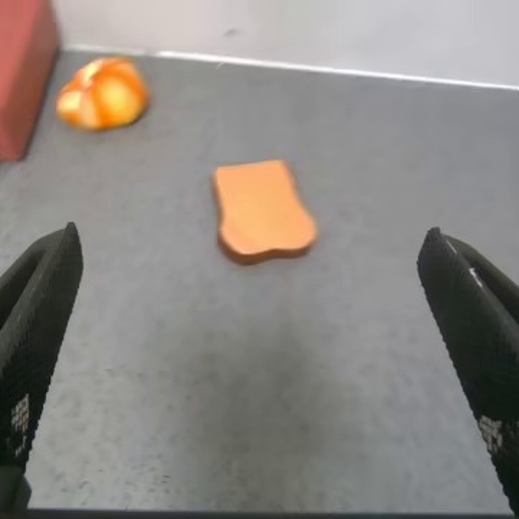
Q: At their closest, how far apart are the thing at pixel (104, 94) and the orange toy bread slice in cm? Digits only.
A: 12
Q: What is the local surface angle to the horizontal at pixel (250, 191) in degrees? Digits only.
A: 0
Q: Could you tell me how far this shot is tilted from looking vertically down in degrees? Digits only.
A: 32
